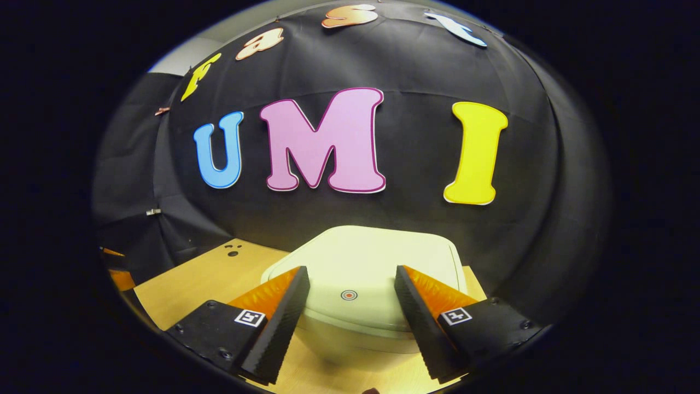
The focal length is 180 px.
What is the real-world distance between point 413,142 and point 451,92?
7.23 inches

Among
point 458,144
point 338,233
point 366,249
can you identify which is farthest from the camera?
point 458,144

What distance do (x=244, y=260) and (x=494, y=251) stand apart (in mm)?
957

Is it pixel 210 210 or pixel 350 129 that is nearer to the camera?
pixel 350 129

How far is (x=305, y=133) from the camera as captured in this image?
0.408m

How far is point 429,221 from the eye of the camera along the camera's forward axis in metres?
0.438

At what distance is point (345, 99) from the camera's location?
1.147ft

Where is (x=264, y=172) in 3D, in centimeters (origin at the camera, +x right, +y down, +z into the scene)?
(-27.0, -10.6, 49.1)

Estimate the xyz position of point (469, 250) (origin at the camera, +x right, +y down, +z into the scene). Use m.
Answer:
(0.381, 0.176, 0.448)

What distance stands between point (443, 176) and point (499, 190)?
18.4 centimetres

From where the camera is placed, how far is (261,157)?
0.471 meters

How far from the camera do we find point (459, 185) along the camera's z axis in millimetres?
367

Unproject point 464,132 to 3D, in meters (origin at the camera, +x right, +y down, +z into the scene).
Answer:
(0.260, -0.184, 0.309)

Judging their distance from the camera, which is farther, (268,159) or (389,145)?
(268,159)

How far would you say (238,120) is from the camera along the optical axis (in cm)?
42.4

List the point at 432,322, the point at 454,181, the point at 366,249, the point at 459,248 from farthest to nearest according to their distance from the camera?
the point at 459,248 > the point at 454,181 > the point at 366,249 > the point at 432,322

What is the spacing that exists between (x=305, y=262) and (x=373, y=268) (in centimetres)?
7.9

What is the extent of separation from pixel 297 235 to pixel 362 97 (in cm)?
52.1

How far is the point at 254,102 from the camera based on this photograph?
40.0 cm

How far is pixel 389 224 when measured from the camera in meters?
0.469

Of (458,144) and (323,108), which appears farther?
(323,108)

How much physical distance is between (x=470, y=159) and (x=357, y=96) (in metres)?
0.314

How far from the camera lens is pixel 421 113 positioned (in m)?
0.321
